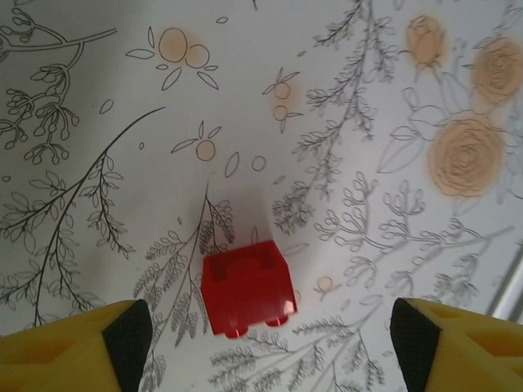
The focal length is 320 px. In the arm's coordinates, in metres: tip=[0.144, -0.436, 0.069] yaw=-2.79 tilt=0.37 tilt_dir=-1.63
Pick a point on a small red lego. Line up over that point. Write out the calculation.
Small red lego: at (248, 287)
Spot straight below the gripper: (262, 288)
Error right in the image ≈ -0.005 m
Error up in the image ≈ 0.001 m
Image right, in the arm's axes = (cos(yaw), sin(yaw)) = (cos(-2.79), sin(-2.79)) = (-0.939, -0.344)
Image up, in the arm's axes = (-sin(yaw), cos(yaw)) = (0.344, -0.939)
Move = error right × image right + error up × image up = -0.005 × (-0.939, -0.344) + 0.001 × (0.344, -0.939) = (0.005, 0.001) m
Target = tip + move = (0.144, -0.436) + (0.005, 0.001) = (0.149, -0.435) m
Distance to move = √(0.005² + 0.001²) = 0.005 m
Already lined up (within 0.02 m)? 0.005 < 0.02, so yes
